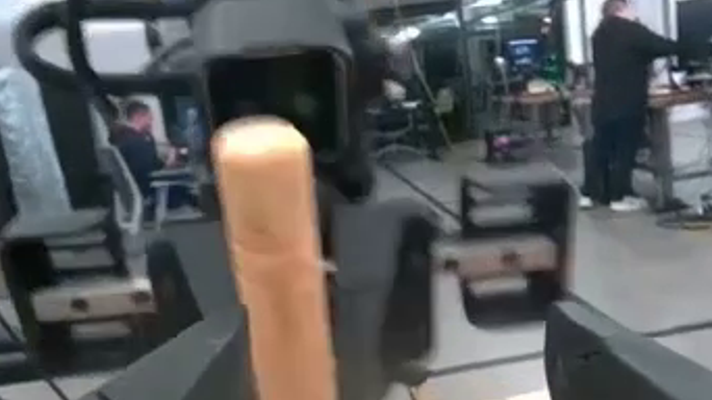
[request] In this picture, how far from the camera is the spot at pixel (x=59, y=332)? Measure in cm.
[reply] roughly 22.5 centimeters
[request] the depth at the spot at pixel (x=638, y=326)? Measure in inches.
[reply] roughly 125.2 inches
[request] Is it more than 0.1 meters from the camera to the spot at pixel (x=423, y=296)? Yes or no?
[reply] yes
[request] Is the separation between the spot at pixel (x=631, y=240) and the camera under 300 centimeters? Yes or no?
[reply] no
